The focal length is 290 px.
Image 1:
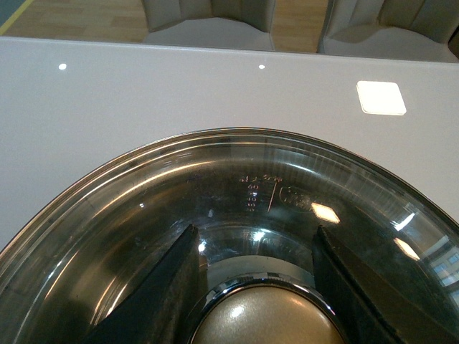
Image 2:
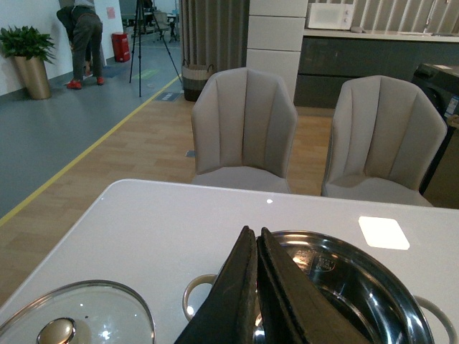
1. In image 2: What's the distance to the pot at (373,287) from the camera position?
Roughly 38 cm
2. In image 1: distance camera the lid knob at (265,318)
Roughly 7 cm
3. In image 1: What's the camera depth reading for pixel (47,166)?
Roughly 34 cm
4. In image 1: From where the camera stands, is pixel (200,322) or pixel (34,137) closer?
Pixel (200,322)
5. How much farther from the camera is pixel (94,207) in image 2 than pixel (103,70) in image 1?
26 cm
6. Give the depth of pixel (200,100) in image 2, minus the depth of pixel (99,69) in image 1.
85 cm
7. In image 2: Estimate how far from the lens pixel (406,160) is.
Roughly 132 cm
